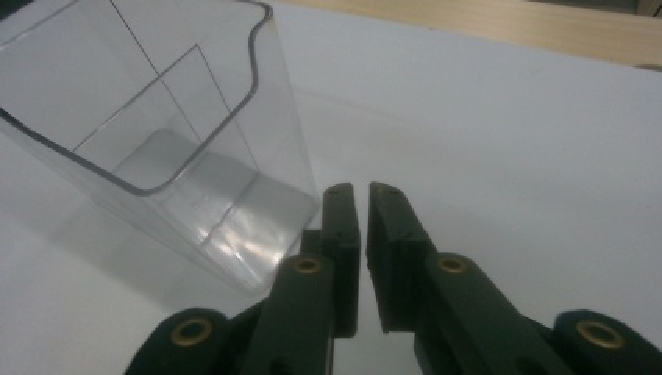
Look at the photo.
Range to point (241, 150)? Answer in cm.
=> I'd say 10.5 centimeters.
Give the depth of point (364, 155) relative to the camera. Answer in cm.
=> That's 19.2 centimeters.
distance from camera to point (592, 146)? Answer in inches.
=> Maybe 7.1 inches.
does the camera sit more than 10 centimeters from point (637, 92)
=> yes
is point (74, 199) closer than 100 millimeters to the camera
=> no
